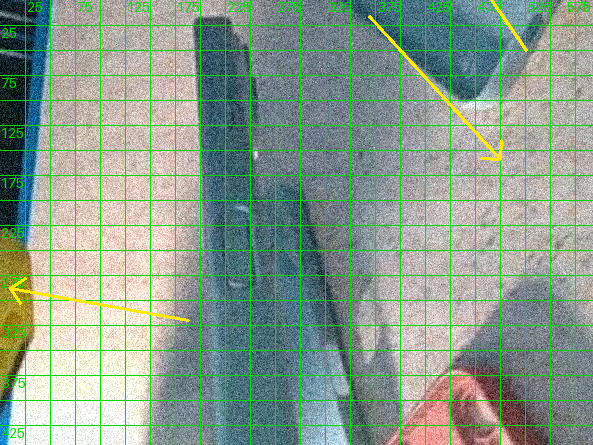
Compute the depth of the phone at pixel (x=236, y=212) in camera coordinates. 11.0 centimetres
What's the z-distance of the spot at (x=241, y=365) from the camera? 9.0 centimetres
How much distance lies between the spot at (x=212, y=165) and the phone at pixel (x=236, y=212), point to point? 1.2 centimetres
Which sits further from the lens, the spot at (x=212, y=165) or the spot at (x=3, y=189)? the spot at (x=3, y=189)
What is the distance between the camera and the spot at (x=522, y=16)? 30.9 centimetres
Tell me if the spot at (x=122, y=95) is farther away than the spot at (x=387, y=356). yes
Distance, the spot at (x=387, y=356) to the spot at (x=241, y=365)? 26.9 centimetres
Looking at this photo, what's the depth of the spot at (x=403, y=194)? 35.5 centimetres
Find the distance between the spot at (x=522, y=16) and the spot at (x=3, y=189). 62.6 centimetres
